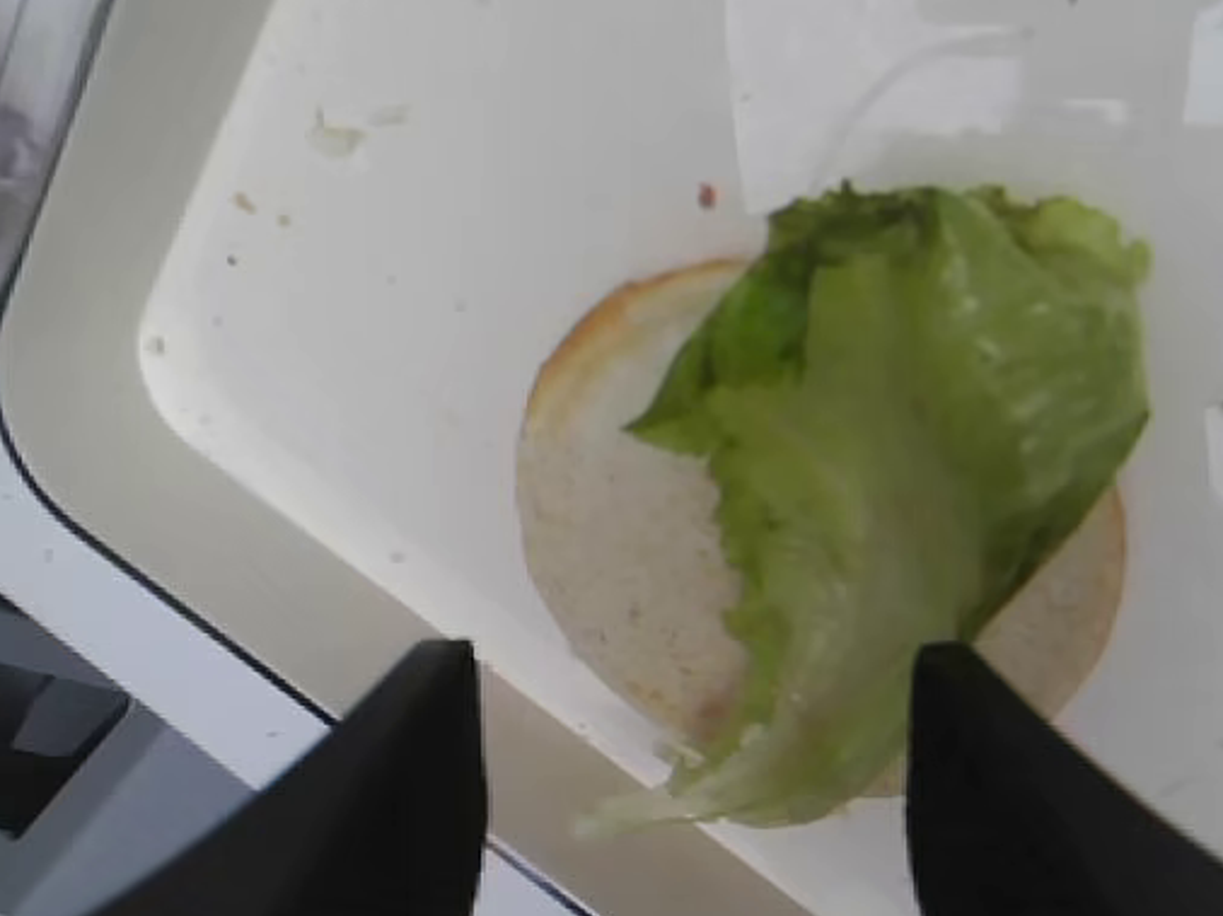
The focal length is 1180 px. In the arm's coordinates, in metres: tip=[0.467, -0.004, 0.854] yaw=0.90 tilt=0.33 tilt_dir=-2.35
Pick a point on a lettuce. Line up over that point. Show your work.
Lettuce: at (919, 448)
Where the gripper would land: (811, 529)
Error right in the image: about 0.015 m
Error up in the image: about 0.017 m
Image right, in the arm's axes = (cos(yaw), sin(yaw)) = (cos(0.90), sin(0.90)) = (0.622, 0.783)
Image up, in the arm's axes = (-sin(yaw), cos(yaw)) = (-0.783, 0.622)
Move = error right * image right + error up * image up = 0.015 * (0.622, 0.783) + 0.017 * (-0.783, 0.622) = (-0.004, 0.022) m
New position = tip + move = (0.467, -0.004) + (-0.004, 0.022) = (0.463, 0.018) m
Distance to move = sqrt((-0.004)^2 + 0.022^2) = 0.022 m
Lined up before moving (within 0.02 m)? 0.022 >= 0.02, so no
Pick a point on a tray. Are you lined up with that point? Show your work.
Tray: at (184, 390)
Where the gripper would land: (811, 529)
Error right in the image: about -0.125 m
Error up in the image: about -0.001 m
Image right, in the arm's axes = (cos(yaw), sin(yaw)) = (cos(0.90), sin(0.90)) = (0.622, 0.783)
Image up, in the arm's axes = (-sin(yaw), cos(yaw)) = (-0.783, 0.622)
Move = error right * image right + error up * image up = -0.125 * (0.622, 0.783) + (-0.001) * (-0.783, 0.622) = (-0.077, -0.098) m
New position = tip + move = (0.467, -0.004) + (-0.077, -0.098) = (0.390, -0.102) m
Distance to move = sqrt((-0.077)^2 + (-0.098)^2) = 0.125 m
Lined up (within 0.02 m)? 0.125 >= 0.02, so no
